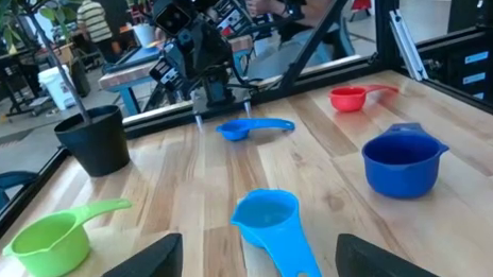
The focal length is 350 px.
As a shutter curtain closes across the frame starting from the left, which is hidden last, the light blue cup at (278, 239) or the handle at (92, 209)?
the light blue cup
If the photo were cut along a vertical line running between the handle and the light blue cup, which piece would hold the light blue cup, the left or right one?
right
